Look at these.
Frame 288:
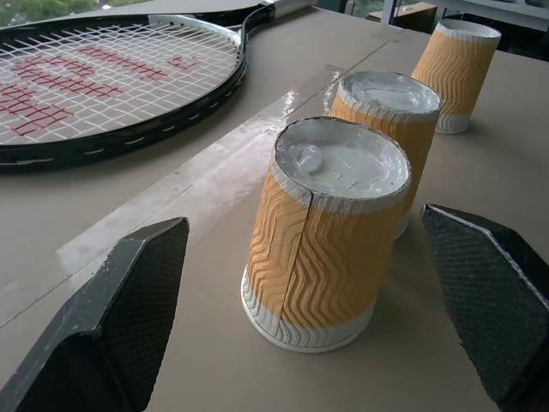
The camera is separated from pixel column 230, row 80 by 32.8cm.
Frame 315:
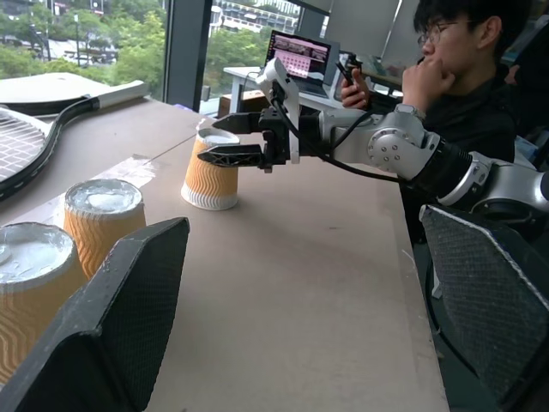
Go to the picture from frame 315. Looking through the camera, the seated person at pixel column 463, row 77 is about 78.7cm away.
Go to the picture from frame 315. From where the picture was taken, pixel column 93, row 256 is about 24.5cm away.
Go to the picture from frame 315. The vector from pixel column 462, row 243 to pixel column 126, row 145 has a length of 52.3cm.
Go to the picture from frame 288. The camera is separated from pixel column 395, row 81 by 18.4cm.
